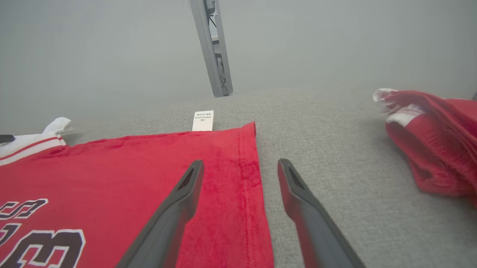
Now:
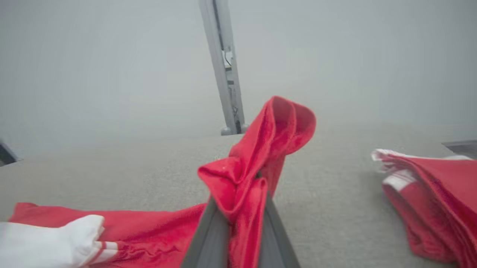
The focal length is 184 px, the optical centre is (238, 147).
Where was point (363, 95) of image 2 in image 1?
[355, 59]
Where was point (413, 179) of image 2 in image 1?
[420, 112]
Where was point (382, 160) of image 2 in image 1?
[385, 99]
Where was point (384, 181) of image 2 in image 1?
[388, 118]
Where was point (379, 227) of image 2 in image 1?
[382, 168]
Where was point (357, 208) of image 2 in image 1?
[358, 152]
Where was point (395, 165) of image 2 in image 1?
[399, 103]
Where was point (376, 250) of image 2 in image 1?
[381, 189]
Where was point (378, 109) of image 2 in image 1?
[369, 74]
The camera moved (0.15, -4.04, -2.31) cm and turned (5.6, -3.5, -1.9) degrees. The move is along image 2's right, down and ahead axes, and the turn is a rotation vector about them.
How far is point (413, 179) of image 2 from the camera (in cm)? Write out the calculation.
In image 1: (420, 112)
Lens distortion: too large to triangulate
Estimated depth ≈ 16.5 cm
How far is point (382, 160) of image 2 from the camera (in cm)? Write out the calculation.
In image 1: (385, 99)
Lens distortion: small
Corrected for the turn = (385, 99) rotated by (-5.6, 3.5, 1.9) degrees = (402, 121)
Parallax in y = 121 - 160 = -39 px
Pixels from centre = 121 - 147 = -26 px
Depth = (focal length × move down - pixels from centre × move ahead) / parallax = (184 × (-4.04) - (-26) × (-2.31)) / (-39) = (-743.36 - 60.06) / (-39) = -803.42 / (-39) = 20.6 cm
